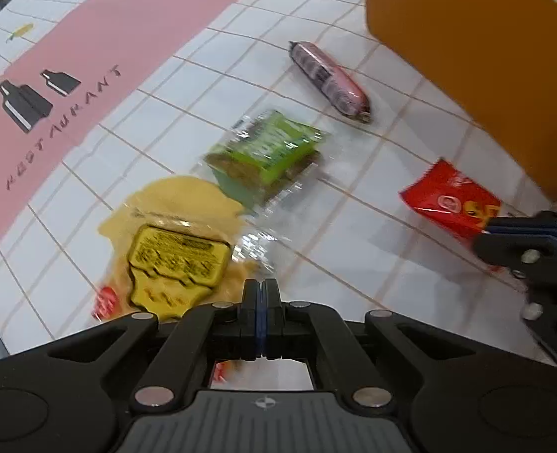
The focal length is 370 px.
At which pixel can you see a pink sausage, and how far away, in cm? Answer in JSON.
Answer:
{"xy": [330, 81], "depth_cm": 24.1}

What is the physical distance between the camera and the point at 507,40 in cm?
16.1

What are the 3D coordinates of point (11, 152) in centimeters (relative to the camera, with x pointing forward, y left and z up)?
(30.5, 27.5, 7.1)

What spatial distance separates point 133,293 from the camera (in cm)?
18.5

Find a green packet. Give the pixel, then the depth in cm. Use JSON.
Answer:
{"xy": [268, 156], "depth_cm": 20.6}

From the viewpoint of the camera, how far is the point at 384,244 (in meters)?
0.21

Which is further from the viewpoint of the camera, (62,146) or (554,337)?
(62,146)

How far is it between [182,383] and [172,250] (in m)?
0.13

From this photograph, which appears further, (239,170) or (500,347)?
(239,170)

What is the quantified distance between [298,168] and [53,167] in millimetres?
221

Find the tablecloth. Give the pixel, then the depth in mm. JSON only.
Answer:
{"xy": [123, 32], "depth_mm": 360}

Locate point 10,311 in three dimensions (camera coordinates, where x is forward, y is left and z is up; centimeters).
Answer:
(22.7, 20.5, -7.0)

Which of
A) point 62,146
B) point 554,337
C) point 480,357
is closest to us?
point 480,357

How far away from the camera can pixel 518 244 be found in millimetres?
135

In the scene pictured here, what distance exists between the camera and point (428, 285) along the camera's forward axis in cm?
19.2

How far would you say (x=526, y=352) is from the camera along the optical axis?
0.16m

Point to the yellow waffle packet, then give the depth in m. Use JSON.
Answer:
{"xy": [173, 251], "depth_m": 0.192}

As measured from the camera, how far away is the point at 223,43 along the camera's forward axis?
31.2 cm

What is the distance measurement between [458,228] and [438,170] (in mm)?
37

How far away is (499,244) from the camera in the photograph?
0.485 ft

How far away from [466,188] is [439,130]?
67 millimetres
